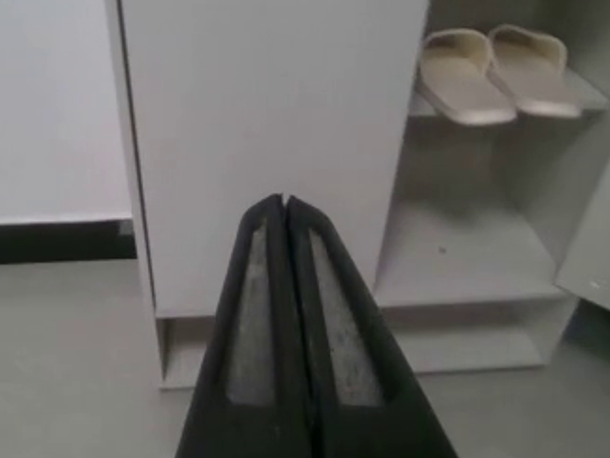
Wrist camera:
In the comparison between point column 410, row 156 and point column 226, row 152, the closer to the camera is point column 226, row 152.
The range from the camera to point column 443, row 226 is 76.3 cm.
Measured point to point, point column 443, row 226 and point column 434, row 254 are 5.3 cm apart.
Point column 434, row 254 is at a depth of 72.5 cm.
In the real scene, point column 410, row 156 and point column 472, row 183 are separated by 8.6 cm, point to point.
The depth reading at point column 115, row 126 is 74.1 cm.
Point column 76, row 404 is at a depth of 67.8 cm.
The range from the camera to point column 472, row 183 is 83.3 cm.
